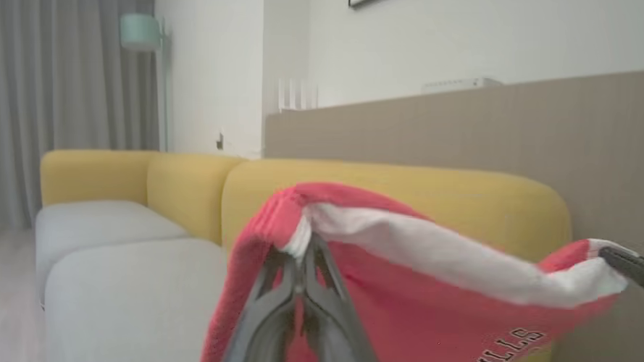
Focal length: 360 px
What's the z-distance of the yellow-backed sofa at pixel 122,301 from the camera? Approx. 28.8 inches.
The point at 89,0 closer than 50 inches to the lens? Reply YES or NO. NO.
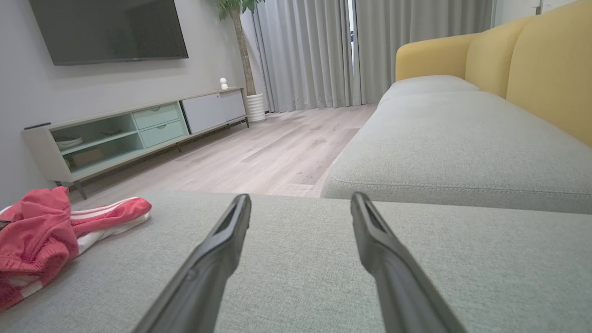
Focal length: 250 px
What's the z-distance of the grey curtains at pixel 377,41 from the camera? Approx. 123.4 inches.
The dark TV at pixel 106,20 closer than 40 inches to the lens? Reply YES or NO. NO.
